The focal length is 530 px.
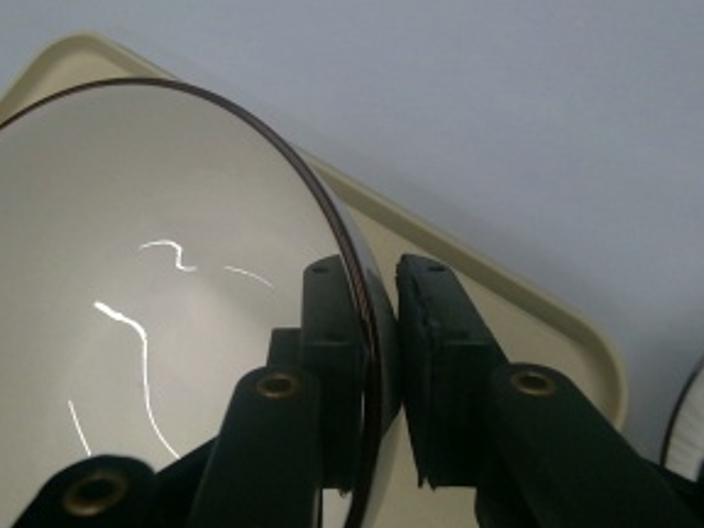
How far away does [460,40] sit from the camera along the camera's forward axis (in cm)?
28.4

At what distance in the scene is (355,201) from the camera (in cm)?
25.8

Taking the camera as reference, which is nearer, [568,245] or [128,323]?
[128,323]

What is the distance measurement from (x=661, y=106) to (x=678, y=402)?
13.9 cm

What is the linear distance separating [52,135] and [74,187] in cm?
1.1

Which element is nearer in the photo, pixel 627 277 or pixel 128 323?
pixel 128 323

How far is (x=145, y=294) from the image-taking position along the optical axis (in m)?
0.122

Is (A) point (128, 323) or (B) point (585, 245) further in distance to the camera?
(B) point (585, 245)

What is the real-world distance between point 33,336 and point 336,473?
0.294 feet

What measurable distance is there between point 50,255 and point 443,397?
3.60 inches

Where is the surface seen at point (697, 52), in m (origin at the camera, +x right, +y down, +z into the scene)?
(0.162, -0.100, 0.255)

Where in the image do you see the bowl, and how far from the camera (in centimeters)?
[91, 326], 12.3 centimeters

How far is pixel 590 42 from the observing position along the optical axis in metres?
0.268

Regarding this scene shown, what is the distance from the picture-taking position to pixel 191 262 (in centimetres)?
11.8

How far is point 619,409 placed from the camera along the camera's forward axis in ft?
0.669

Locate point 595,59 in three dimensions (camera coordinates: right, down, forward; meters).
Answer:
(0.119, -0.100, 0.265)

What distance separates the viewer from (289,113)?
29.1 centimetres

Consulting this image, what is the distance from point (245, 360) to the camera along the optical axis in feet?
0.408
